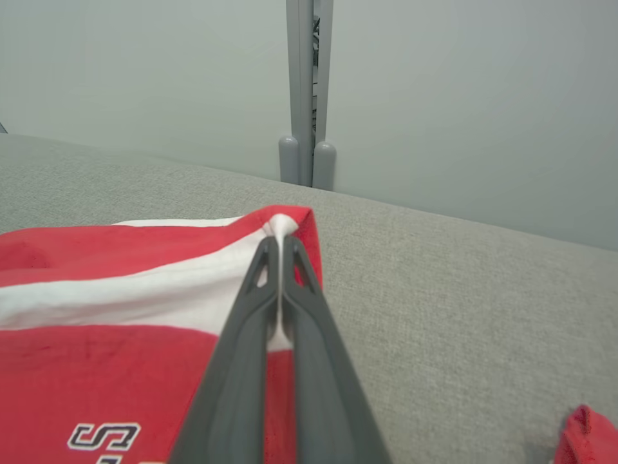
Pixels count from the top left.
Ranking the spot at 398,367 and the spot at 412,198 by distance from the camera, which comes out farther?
The spot at 412,198
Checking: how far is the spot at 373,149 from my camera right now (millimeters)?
545 millimeters
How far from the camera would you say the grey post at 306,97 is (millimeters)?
518 millimeters
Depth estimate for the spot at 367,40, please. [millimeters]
429 millimeters
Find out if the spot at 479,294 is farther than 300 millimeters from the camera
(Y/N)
N
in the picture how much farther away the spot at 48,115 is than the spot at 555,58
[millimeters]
355 millimeters
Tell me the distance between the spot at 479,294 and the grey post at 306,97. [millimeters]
415 millimeters
